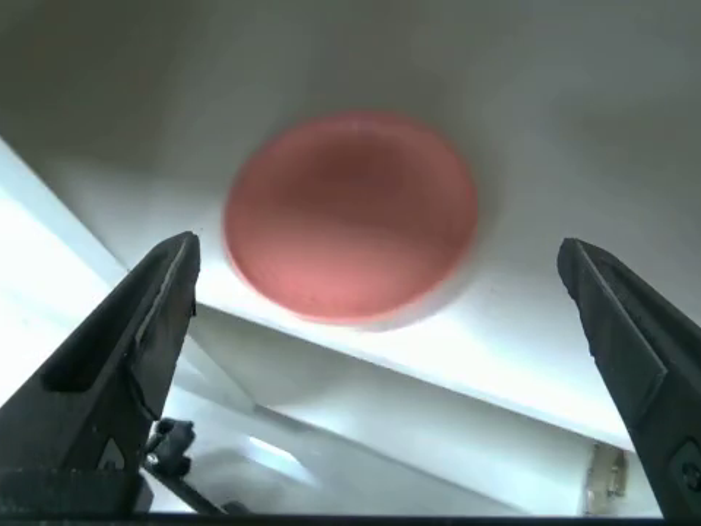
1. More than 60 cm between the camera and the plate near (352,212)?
No
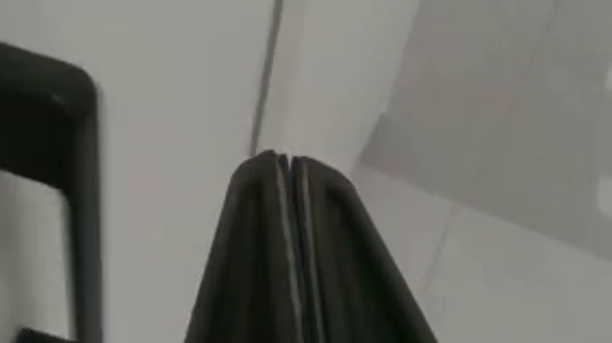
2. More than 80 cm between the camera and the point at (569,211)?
Yes
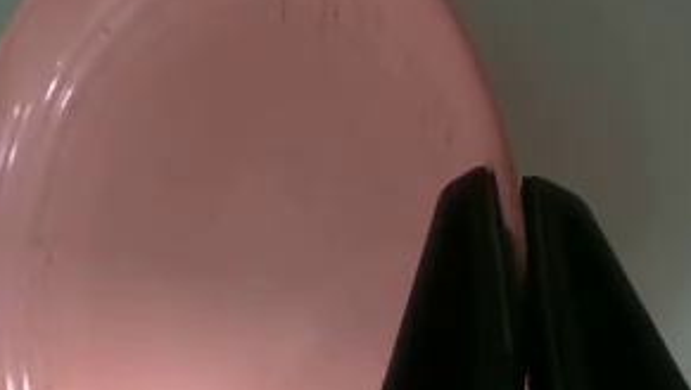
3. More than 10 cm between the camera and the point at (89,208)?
Yes
